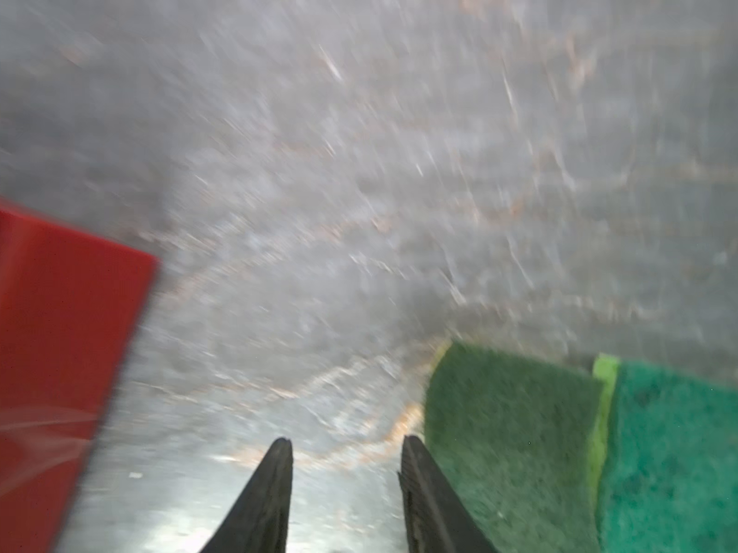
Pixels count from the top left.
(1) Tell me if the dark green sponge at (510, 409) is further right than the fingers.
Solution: Yes
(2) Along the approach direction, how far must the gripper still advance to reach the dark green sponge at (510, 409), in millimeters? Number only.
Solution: 30
